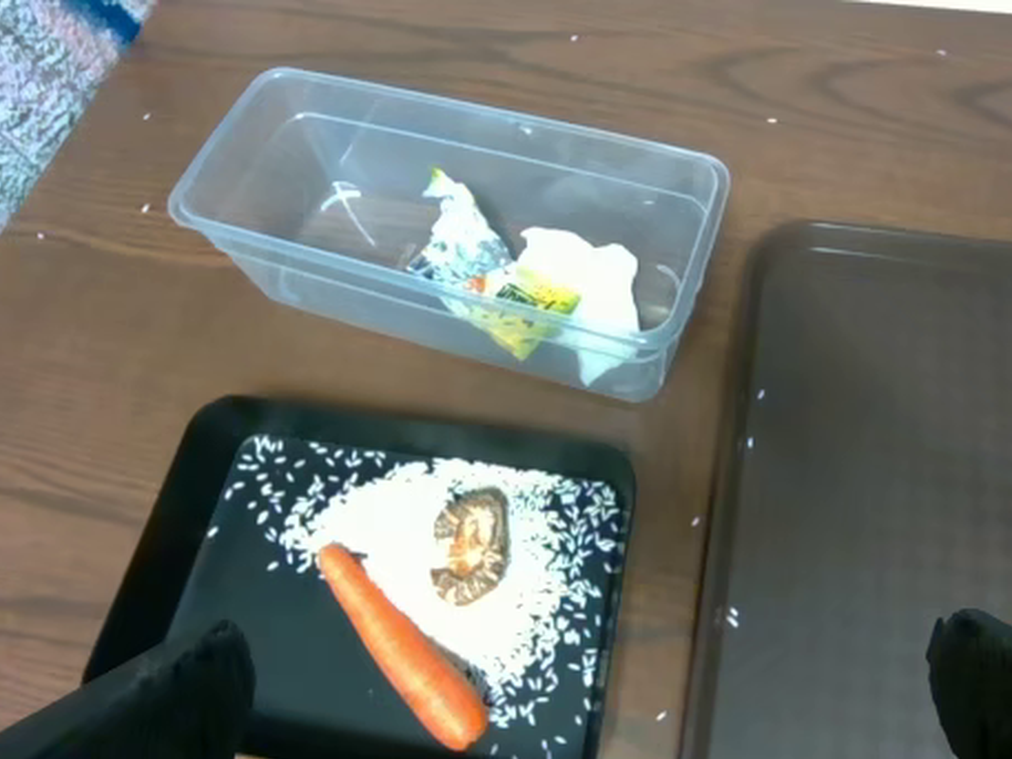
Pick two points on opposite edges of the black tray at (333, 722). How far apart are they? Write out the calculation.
True size ≈ 27.0 cm
Edge pixels: (134, 558), (613, 631)
Size in the image = sqrt((613 - 134)^2 + (631 - 558)^2) = 485 px
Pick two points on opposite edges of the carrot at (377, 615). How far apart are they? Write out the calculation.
True size ≈ 13.6 cm
Edge pixels: (324, 547), (474, 739)
Size in the image = sqrt((474 - 324)^2 + (739 - 547)^2) = 244 px
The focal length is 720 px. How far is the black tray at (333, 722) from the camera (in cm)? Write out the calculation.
Distance from the camera = focal length * true size / size in the image = 720 * 27.0 / 485 = 40.1 cm
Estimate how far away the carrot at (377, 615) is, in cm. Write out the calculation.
Distance from the camera = focal length * true size / size in the image = 720 * 13.6 / 244 = 40.1 cm
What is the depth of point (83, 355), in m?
0.498
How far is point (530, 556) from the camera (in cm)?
41.5
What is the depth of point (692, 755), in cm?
36.7
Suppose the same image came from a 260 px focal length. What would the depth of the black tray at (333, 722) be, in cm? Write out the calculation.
Distance from the camera = focal length * true size / size in the image = 260 * 27.0 / 485 = 14.5 cm
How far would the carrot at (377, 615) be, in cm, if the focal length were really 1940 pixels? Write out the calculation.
Distance from the camera = focal length * true size / size in the image = 1940 * 13.6 / 244 = 108.1 cm
